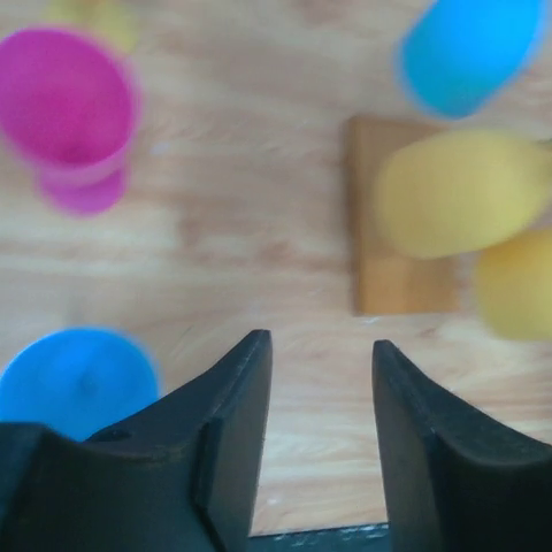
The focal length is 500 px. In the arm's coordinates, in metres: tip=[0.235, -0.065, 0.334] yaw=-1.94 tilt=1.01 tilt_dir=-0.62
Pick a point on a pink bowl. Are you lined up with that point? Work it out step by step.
Pink bowl: at (60, 92)
Where the gripper would land, going straight down: (191, 329)
Error right in the picture ≈ -0.098 m
Error up in the picture ≈ 0.138 m
Picture right, in the arm's axes = (cos(yaw), sin(yaw)) = (cos(-1.94), sin(-1.94)) = (-0.361, -0.933)
Picture up, in the arm's axes = (-sin(yaw), cos(yaw)) = (0.933, -0.361)
Move = error right × picture right + error up × picture up = -0.098 × (-0.361, -0.933) + 0.138 × (0.933, -0.361) = (0.164, 0.042) m
New position = tip + move = (0.235, -0.065) + (0.164, 0.042) = (0.399, -0.023) m
Length of the move = √(0.164² + 0.042²) = 0.169 m
Lined up (within 0.02 m)? 0.169 ≥ 0.02, so no
